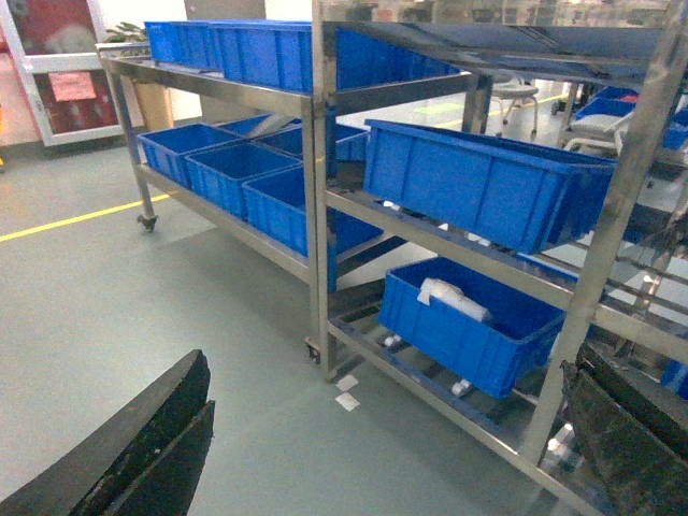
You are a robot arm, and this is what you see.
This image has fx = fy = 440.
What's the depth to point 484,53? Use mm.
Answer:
942 millimetres.
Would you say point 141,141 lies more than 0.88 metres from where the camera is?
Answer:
Yes.
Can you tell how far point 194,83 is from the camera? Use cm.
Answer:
145.0 centimetres.
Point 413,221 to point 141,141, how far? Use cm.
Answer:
169.2 centimetres.
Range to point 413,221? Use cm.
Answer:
93.1 centimetres.
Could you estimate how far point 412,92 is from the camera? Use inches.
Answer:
50.3 inches.
